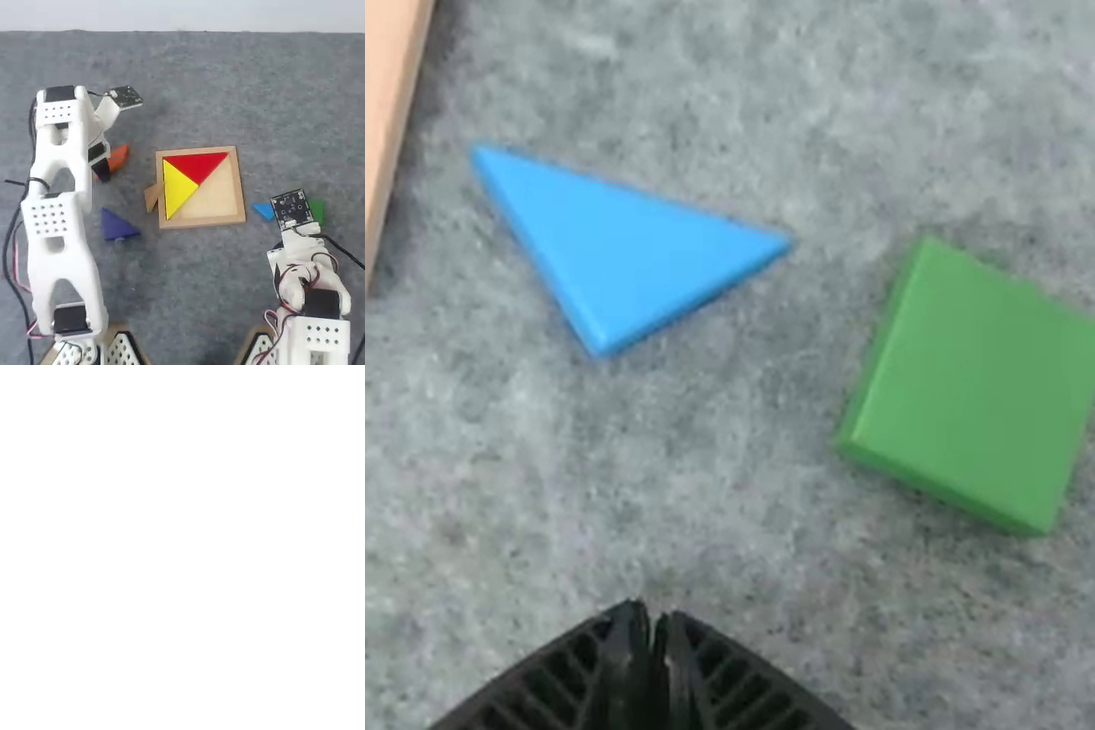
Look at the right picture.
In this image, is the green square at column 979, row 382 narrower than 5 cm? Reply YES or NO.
YES

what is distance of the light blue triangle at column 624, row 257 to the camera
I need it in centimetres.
About 13.7 cm.

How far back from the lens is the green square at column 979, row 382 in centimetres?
About 14.4 cm from the camera.

